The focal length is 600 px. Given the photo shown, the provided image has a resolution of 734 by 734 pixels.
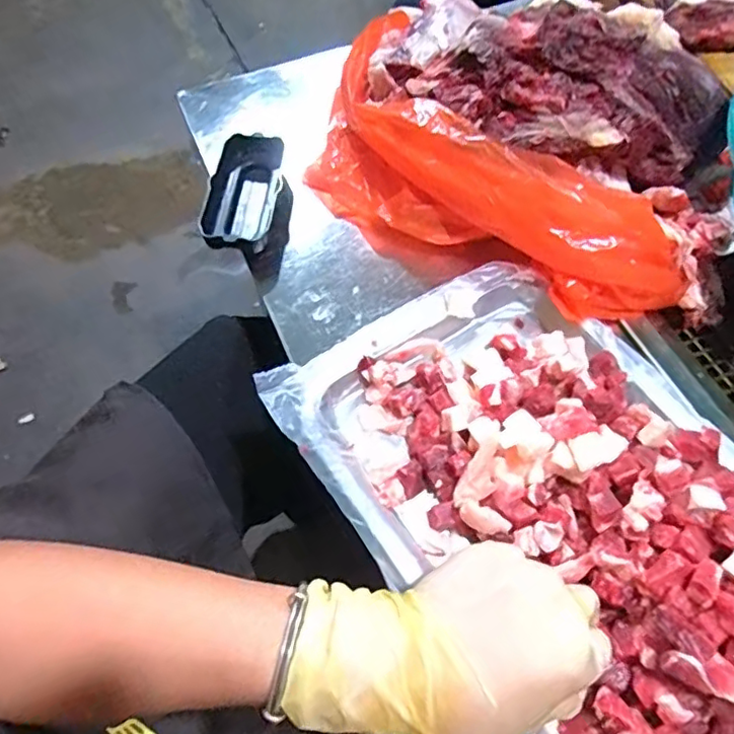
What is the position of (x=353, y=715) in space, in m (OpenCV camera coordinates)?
(-0.005, 0.138, 0.241)

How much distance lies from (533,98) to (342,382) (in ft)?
0.801

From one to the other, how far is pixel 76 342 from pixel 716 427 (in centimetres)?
103.1

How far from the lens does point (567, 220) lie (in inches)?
15.48

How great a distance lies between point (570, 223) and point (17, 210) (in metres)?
1.186

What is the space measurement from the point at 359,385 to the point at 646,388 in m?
0.186

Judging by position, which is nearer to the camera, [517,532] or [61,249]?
[517,532]

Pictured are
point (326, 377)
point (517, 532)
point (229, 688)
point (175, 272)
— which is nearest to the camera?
point (229, 688)

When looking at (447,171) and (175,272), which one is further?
(175,272)

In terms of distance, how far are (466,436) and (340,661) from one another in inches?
6.12

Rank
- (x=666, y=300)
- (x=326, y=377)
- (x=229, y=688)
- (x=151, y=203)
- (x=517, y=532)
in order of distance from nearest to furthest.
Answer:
(x=229, y=688)
(x=517, y=532)
(x=326, y=377)
(x=666, y=300)
(x=151, y=203)

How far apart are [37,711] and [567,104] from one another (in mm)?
457

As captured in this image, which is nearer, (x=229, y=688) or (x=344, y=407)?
(x=229, y=688)

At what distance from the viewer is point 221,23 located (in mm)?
1546

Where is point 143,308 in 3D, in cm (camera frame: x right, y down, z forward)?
(-41.5, -10.9, 111.9)

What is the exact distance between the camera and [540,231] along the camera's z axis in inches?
15.77

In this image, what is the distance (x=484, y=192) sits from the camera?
16.26 inches

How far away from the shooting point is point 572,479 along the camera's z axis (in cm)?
33.9

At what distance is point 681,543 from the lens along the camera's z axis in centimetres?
30.5

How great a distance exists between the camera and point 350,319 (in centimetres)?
43.2

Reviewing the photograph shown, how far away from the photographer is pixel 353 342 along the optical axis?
398 millimetres

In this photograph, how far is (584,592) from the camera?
293 millimetres

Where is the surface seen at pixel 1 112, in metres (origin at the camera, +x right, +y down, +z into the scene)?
(-0.823, -0.575, 1.351)
